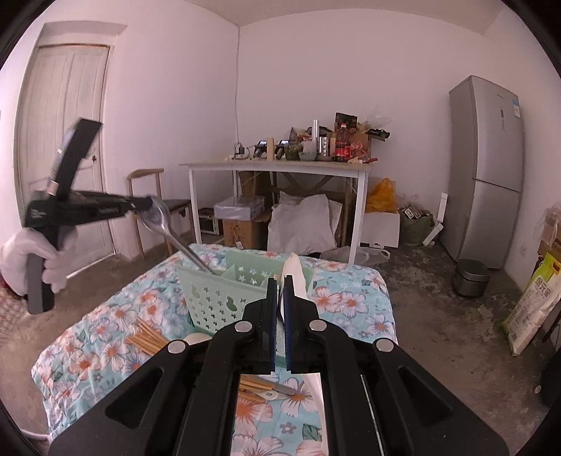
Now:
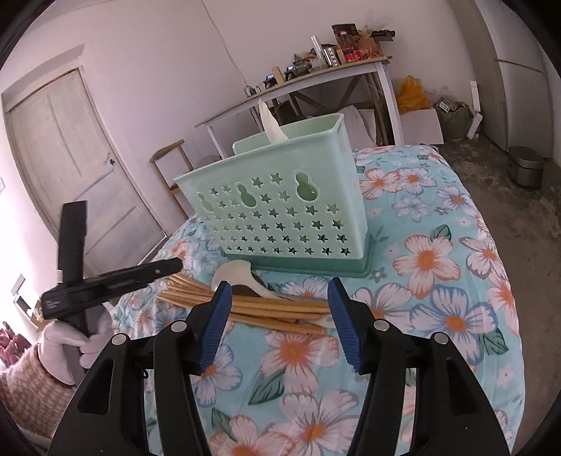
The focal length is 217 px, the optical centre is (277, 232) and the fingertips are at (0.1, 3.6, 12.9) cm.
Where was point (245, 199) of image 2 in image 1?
[229, 305]
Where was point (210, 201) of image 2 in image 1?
[199, 293]
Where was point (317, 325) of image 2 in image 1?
[259, 396]
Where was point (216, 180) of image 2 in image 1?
[212, 285]
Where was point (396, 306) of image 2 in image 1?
[313, 394]
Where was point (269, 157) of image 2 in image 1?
[257, 292]
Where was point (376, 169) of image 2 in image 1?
[325, 288]
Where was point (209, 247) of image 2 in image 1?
[177, 311]
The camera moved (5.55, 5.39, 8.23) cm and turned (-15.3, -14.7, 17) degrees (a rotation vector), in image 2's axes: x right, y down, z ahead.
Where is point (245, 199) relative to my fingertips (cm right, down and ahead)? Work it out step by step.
In image 1: (229, 305)
Lens distortion: small
Corrected for the turn = (229, 305) rotated by (15.3, 14.7, -17) degrees = (300, 246)
Parallax in x = 300 - 245 = 55 px
Pixels from centre = 300 - 277 = 23 px
Depth = (focal length * move right - pixels from centre * move ahead) / parallax = (217 * 5.55 - 23 * 8.23) / 55 = (1204.35 - 189.29) / 55 = 1015.06 / 55 = 18.5 cm
Right of the camera = (x - centre x) * depth / focal length = (245 - 277) * 18.5 / 217 = -2.7 cm
Down from the camera = (y - centre y) * depth / focal length = (199 - 232) * 18.5 / 217 = -2.8 cm
Offset = (right, down, depth) - fingertips = (-2.7, -2.8, 18.5) - (0.1, 3.6, 12.9) = (-2.8, -6.4, 5.6) cm
Between the fingers? no
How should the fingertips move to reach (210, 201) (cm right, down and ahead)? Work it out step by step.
In image 1: (199, 293)
Lens distortion: small
Corrected for the turn = (199, 293) rotated by (15.3, 14.7, -17) degrees = (270, 243)
Parallax in x = 270 - 210 = 60 px
Pixels from centre = 270 - 277 = -7 px
Depth = (focal length * move right - pixels from centre * move ahead) / parallax = (217 * 5.55 - (-7) * 8.23) / 60 = (1204.35 - (-57.61)) / 60 = 1261.96 / 60 = 21.0 cm
Right of the camera: about -6.8 cm
Down from the camera: about -3.0 cm
Offset = (right, down, depth) - fingertips = (-6.8, -3.0, 21.0) - (0.1, 3.6, 12.9) = (-6.9, -6.6, 8.1) cm
Between the fingers? no
